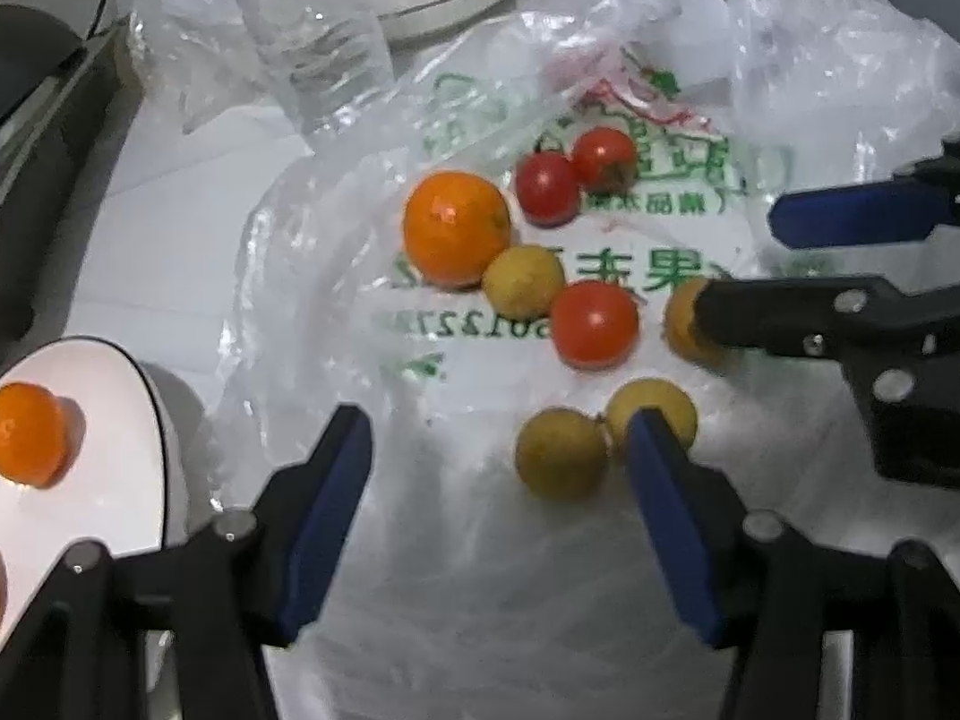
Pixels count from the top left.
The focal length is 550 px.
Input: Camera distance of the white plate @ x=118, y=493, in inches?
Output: 6.3 in or so.
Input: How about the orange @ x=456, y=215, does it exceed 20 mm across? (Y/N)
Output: Y
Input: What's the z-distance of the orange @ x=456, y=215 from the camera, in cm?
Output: Approximately 18.2 cm.
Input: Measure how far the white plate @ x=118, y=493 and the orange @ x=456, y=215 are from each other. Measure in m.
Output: I get 0.166 m.
